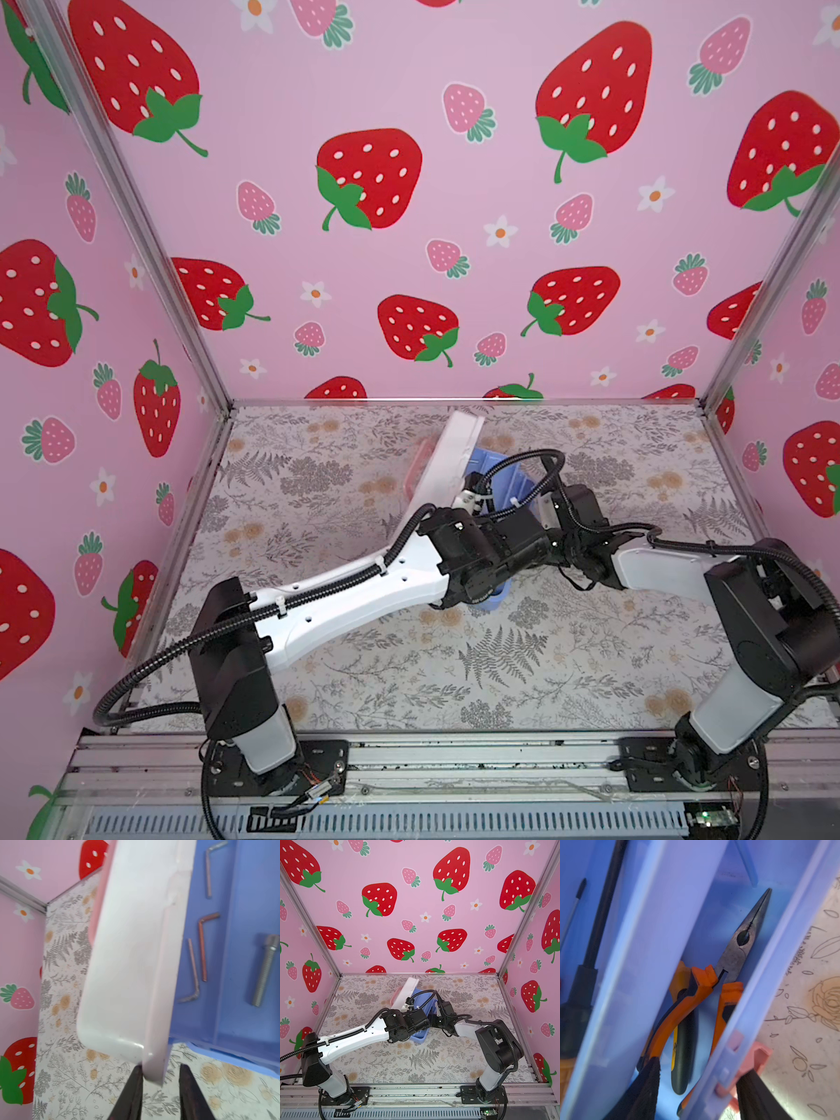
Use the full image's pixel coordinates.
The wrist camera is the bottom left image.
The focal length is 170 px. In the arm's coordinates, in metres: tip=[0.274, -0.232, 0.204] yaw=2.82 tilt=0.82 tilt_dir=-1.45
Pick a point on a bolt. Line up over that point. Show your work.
Bolt: at (265, 970)
Going straight down, the gripper lands at: (160, 1074)
Offset right in the image ≈ 0.073 m
Offset up in the image ≈ 0.074 m
Image right, in the arm's axes = (cos(yaw), sin(yaw)) = (cos(2.82), sin(2.82)) = (-0.949, 0.316)
Image up, in the arm's axes = (-sin(yaw), cos(yaw)) = (-0.316, -0.949)
Move = offset right * image right + offset up * image up = 0.073 * (-0.949, 0.316) + 0.074 * (-0.316, -0.949) = (-0.093, -0.047) m
Goal = tip + move = (0.274, -0.232) + (-0.093, -0.047) = (0.181, -0.279) m
Distance to move = sqrt((-0.093)^2 + (-0.047)^2) = 0.104 m
Lined up already (within 0.02 m)? 0.104 >= 0.02, so no
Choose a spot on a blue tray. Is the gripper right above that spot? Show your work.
Blue tray: at (239, 900)
Going straight down, the gripper lands at: (160, 1074)
Offset right in the image ≈ 0.059 m
Offset up in the image ≈ 0.156 m
Image right, in the arm's axes = (cos(yaw), sin(yaw)) = (cos(2.82), sin(2.82)) = (-0.949, 0.316)
Image up, in the arm's axes = (-sin(yaw), cos(yaw)) = (-0.316, -0.949)
Move = offset right * image right + offset up * image up = 0.059 * (-0.949, 0.316) + 0.156 * (-0.316, -0.949) = (-0.105, -0.129) m
Goal = tip + move = (0.274, -0.232) + (-0.105, -0.129) = (0.169, -0.361) m
Distance to move = sqrt((-0.105)^2 + (-0.129)^2) = 0.166 m
Lined up (within 0.02 m)? 0.166 >= 0.02, so no
